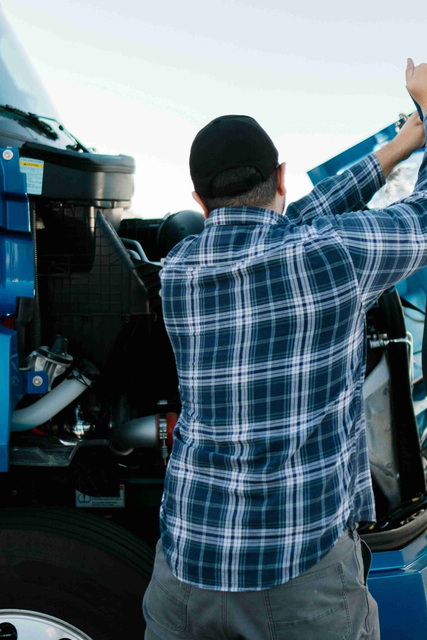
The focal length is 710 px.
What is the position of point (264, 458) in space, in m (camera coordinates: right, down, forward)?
(0.10, 0.26, 1.31)

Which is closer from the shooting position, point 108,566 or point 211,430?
point 211,430

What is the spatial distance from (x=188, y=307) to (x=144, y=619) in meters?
0.89

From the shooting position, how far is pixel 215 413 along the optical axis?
1.36 meters

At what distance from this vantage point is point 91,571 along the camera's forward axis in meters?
1.91

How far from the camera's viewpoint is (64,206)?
2224 millimetres

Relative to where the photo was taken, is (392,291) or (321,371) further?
(392,291)

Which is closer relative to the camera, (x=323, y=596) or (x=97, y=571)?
(x=323, y=596)

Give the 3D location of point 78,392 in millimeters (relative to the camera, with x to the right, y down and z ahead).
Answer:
(-418, 223, 2185)

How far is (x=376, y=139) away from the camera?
218 centimetres

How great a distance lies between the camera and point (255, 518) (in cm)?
130

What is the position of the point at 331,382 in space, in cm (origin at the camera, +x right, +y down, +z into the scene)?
(22, 12, 135)

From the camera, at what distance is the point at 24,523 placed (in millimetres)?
1948

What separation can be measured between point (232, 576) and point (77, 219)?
1.31 m

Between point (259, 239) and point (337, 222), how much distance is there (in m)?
0.15

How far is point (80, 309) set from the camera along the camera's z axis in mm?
2240

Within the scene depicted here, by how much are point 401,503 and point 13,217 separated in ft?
4.62

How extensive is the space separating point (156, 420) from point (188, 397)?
2.36 ft

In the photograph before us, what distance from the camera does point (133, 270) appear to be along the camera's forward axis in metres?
2.21

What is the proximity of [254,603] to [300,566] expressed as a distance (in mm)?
111

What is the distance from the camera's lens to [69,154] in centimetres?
218
